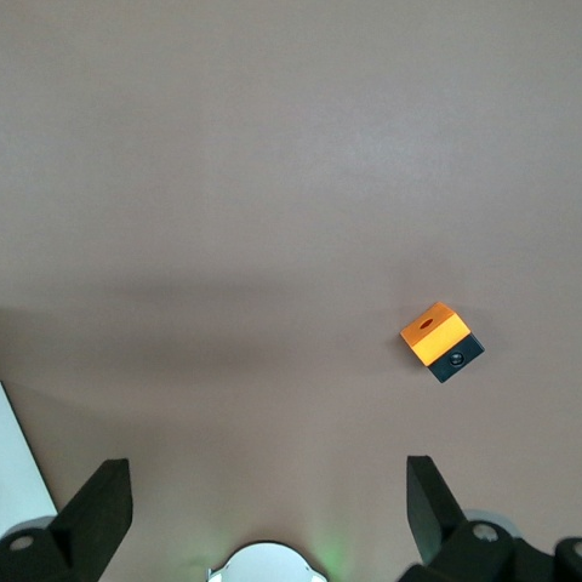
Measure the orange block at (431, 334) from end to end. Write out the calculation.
True size: about 7.0 cm
Edge pixels: (413, 349), (457, 315)
Size in the image = sqrt((457 - 413)^2 + (349 - 315)^2) = 56 px
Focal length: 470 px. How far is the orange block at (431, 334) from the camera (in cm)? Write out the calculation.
Distance from the camera = focal length * true size / size in the image = 470 * 7.0 / 56 = 58.8 cm
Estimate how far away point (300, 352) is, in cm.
67.5
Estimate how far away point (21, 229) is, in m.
0.644
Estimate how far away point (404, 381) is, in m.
0.682
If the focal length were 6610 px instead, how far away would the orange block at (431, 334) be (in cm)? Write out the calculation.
Distance from the camera = focal length * true size / size in the image = 6610 * 7.0 / 56 = 826.2 cm
